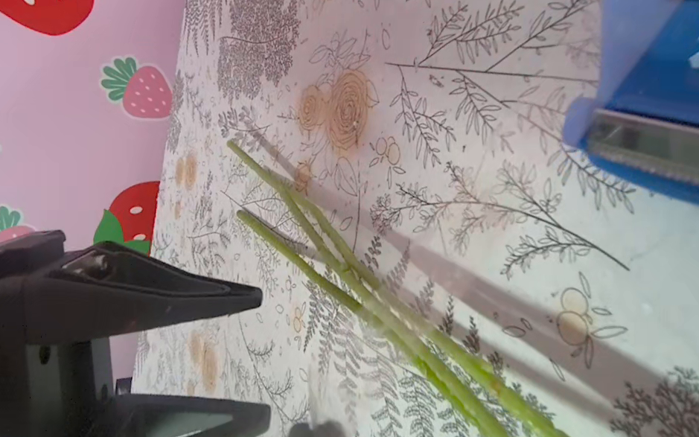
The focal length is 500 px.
1. Give the depth of point [385, 373] relative to the camera.
240 mm
2. Determine whether point [682, 113] or point [599, 435] is closer to the camera.
Point [682, 113]
3. What is the distance between point [385, 373] and point [238, 214], measured point to point?
187 mm
4. Which has more distance from the camera: point [238, 214] or point [623, 139]?
Point [238, 214]
5. Looking at this photo, what's the depth of point [450, 56]?
209 mm
6. For this image, is point [242, 83] less than 200 mm away from the camera? Reply YES or NO.
NO
